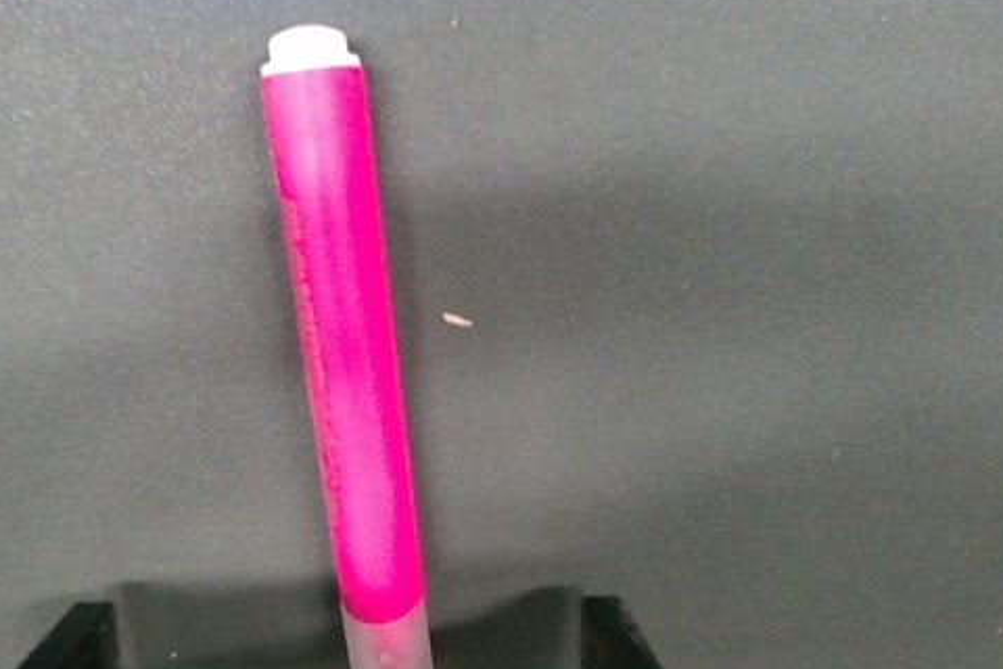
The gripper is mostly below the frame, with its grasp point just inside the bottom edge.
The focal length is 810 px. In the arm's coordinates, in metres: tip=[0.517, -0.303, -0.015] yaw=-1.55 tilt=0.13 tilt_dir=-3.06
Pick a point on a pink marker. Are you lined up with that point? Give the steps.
Pink marker: at (316, 99)
Where the gripper would land: (352, 654)
Gap right in the image ≈ -0.001 m
Gap up in the image ≈ 0.106 m
Image right, in the arm's axes = (cos(yaw), sin(yaw)) = (cos(-1.55), sin(-1.55)) = (0.021, -1.000)
Image up, in the arm's axes = (-sin(yaw), cos(yaw)) = (1.000, 0.021)
Move = gap right * image right + gap up * image up = -0.001 * (0.021, -1.000) + 0.106 * (1.000, 0.021) = (0.106, 0.003) m
Goal = tip + move = (0.517, -0.303) + (0.106, 0.003) = (0.623, -0.300) m
Distance to move = sqrt(0.106^2 + 0.003^2) = 0.106 m
Lined up (within 0.02 m)? 0.106 >= 0.02, so no
